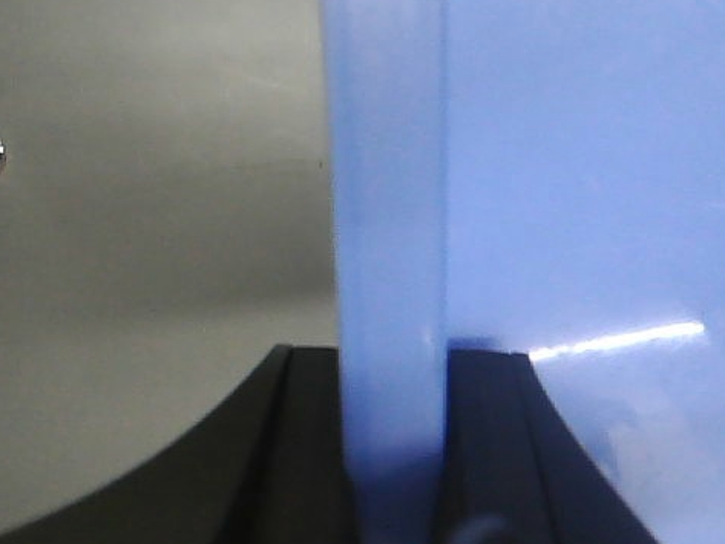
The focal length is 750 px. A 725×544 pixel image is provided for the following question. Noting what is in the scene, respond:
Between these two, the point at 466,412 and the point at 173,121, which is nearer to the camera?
the point at 466,412

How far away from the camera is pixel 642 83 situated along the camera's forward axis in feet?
0.482

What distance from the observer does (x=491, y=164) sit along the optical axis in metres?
0.150

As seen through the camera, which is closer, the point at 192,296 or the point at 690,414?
the point at 690,414

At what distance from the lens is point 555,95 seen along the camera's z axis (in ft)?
0.475

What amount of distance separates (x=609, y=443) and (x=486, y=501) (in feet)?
0.292

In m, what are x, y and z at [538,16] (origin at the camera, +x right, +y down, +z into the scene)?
(0.033, -0.048, 0.140)

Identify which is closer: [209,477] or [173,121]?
[209,477]

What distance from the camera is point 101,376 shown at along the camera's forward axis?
101.0cm

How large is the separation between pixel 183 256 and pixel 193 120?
0.182m

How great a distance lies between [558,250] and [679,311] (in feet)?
0.095

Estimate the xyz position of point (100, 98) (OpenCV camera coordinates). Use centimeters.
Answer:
(-34.5, -22.9, 100.5)

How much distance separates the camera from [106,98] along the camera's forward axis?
39.56 inches

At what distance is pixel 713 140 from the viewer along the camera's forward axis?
149 millimetres

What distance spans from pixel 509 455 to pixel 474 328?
0.195 ft

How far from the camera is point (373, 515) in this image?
96mm

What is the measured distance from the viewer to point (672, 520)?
0.167 metres

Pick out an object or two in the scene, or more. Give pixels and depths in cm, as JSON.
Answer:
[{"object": "blue tray", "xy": [647, 152], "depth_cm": 15.0}]
